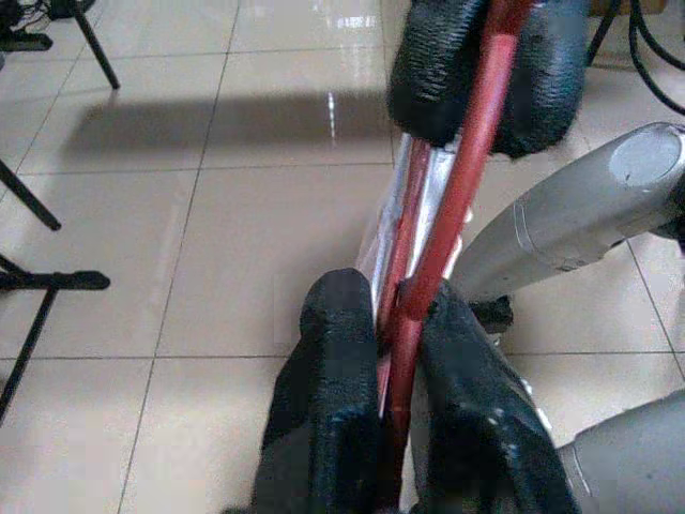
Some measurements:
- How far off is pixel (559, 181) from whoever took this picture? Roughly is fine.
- It's roughly 0.41m from the lens.
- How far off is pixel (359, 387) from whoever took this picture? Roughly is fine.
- It's roughly 0.06m from the lens.
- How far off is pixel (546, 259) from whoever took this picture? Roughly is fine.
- It's roughly 0.45m from the lens.
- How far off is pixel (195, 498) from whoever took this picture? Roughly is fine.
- It's roughly 0.80m from the lens.
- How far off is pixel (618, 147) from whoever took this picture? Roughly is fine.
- It's roughly 0.37m from the lens.
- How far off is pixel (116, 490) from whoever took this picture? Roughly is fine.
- It's roughly 0.81m from the lens.
